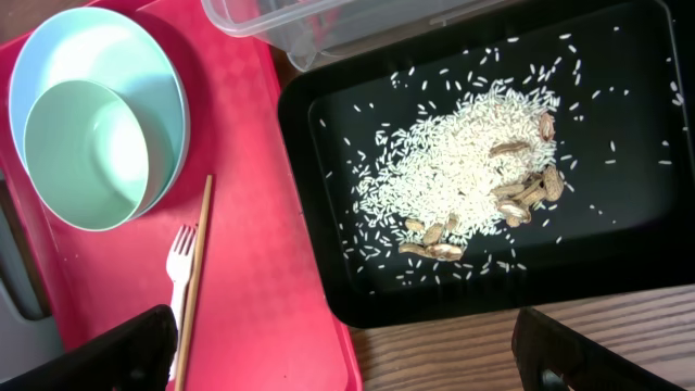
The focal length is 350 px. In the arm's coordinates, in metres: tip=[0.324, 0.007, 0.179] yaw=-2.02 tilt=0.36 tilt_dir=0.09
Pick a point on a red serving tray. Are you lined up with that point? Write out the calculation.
Red serving tray: at (272, 340)
Spot straight below the gripper: (391, 211)
Gap right in the picture ≈ -0.104 m
Gap up in the picture ≈ -0.122 m
Picture right, in the arm's axes = (cos(yaw), sin(yaw)) = (cos(-2.02), sin(-2.02)) = (-0.434, -0.901)
Picture up, in the arm's axes = (-sin(yaw), cos(yaw)) = (0.901, -0.434)
Move = gap right · picture right + gap up · picture up = -0.104 · (-0.434, -0.901) + (-0.122) · (0.901, -0.434) = (-0.065, 0.147) m
New position = tip + move = (0.324, 0.007) + (-0.065, 0.147) = (0.259, 0.154) m
Length of the move = √((-0.065)² + 0.147²) = 0.161 m
Lined up (within 0.02 m)? 0.161 ≥ 0.02, so no
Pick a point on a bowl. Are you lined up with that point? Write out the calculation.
Bowl: at (98, 168)
Spot straight below the gripper: (391, 211)
Gap right in the picture ≈ -0.270 m
Gap up in the picture ≈ 0.031 m
Picture right, in the arm's axes = (cos(yaw), sin(yaw)) = (cos(-2.02), sin(-2.02)) = (-0.434, -0.901)
Picture up, in the arm's axes = (-sin(yaw), cos(yaw)) = (0.901, -0.434)
Move = gap right · picture right + gap up · picture up = -0.270 · (-0.434, -0.901) + 0.031 · (0.901, -0.434) = (0.145, 0.230) m
New position = tip + move = (0.324, 0.007) + (0.145, 0.230) = (0.469, 0.237) m
Length of the move = √(0.145² + 0.230²) = 0.272 m
Lined up (within 0.02 m)? 0.272 ≥ 0.02, so no
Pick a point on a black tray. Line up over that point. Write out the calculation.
Black tray: at (626, 255)
Spot straight below the gripper: (391, 211)
Gap right in the picture ≈ 0.165 m
Gap up in the picture ≈ -0.026 m
Picture right, in the arm's axes = (cos(yaw), sin(yaw)) = (cos(-2.02), sin(-2.02)) = (-0.434, -0.901)
Picture up, in the arm's axes = (-sin(yaw), cos(yaw)) = (0.901, -0.434)
Move = gap right · picture right + gap up · picture up = 0.165 · (-0.434, -0.901) + (-0.026) · (0.901, -0.434) = (-0.095, -0.137) m
New position = tip + move = (0.324, 0.007) + (-0.095, -0.137) = (0.229, -0.130) m
Length of the move = √((-0.095)² + (-0.137)²) = 0.167 m
Lined up to begin with (within 0.02 m)? 0.167 ≥ 0.02, so no
